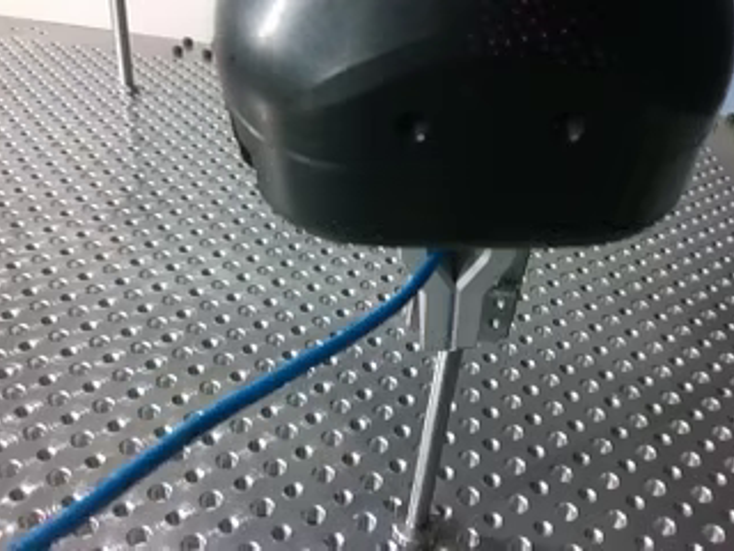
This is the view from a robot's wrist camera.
Question: Could you estimate how much farther pixel (173, 327) is from the camera than pixel (83, 487)?
Answer: 8.4 centimetres.

Question: Estimate the camera's range to pixel (40, 86).
Answer: 60.7 centimetres.

Question: camera to pixel (590, 253) distance pls
Answer: 45.1 centimetres.

Question: How far is pixel (83, 487) to pixel (400, 370)?
Answer: 14.8 centimetres.

Question: What's the distance from my viewpoint to pixel (136, 42)?
Answer: 72.7 centimetres.

Question: I want to know how far pixel (400, 370) is from the camera.
Answer: 34.2 centimetres.

Question: Is pixel (643, 464) nearer than 10 centimetres to the camera or not? True or false?
Answer: False.

Question: I need the actual distance from pixel (173, 327) to pixel (136, 42), not the on-screen one.
Answer: 47.4 centimetres.

